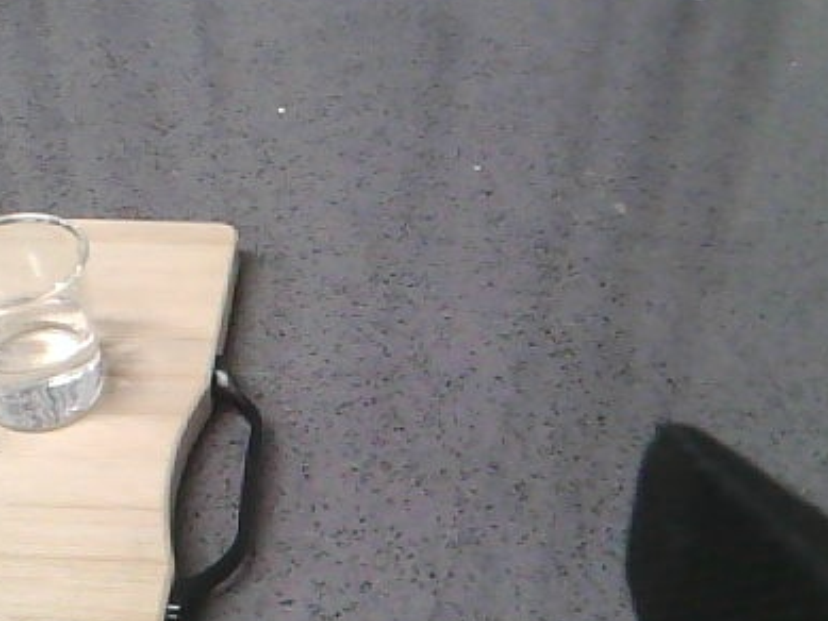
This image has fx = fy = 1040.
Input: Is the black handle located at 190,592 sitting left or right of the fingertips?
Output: Easy: left.
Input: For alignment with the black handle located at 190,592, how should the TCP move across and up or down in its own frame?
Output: Shift 3.1 cm to the left and 14.1 cm down.
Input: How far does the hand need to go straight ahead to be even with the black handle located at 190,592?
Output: The black handle located at 190,592: 15.2 cm.
